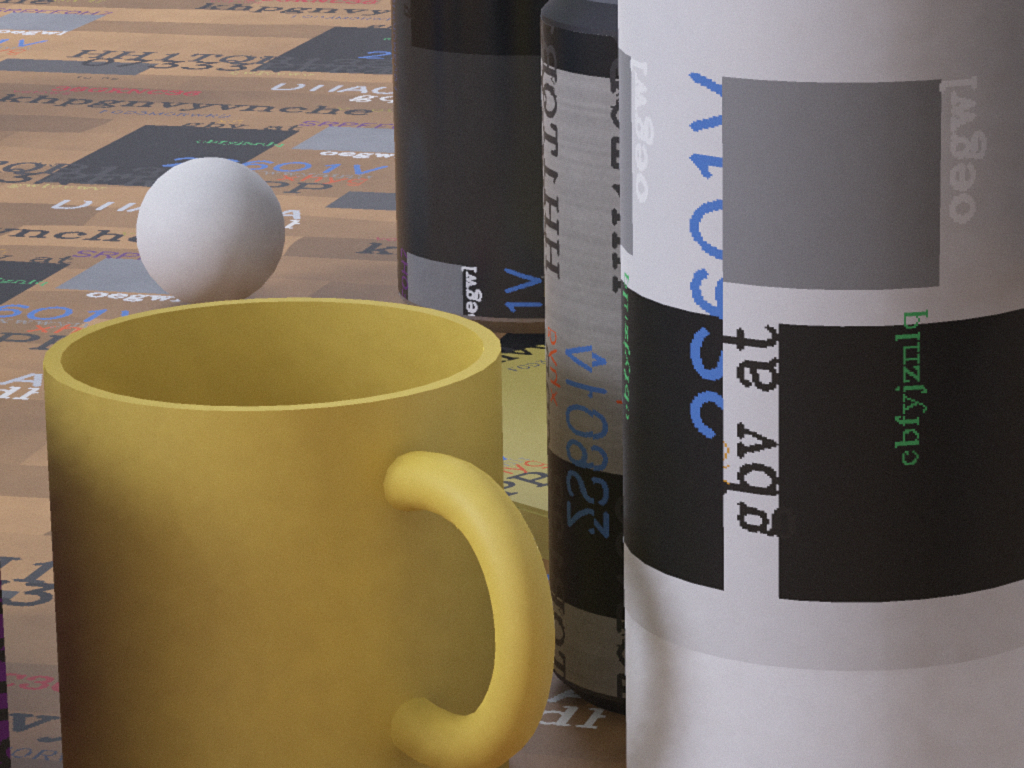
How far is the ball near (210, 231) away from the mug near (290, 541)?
0.382 meters
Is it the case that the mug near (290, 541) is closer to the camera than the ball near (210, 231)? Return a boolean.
True
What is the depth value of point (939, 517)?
0.630 meters
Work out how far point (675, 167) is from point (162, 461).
0.102 meters
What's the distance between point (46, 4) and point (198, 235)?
0.539 meters
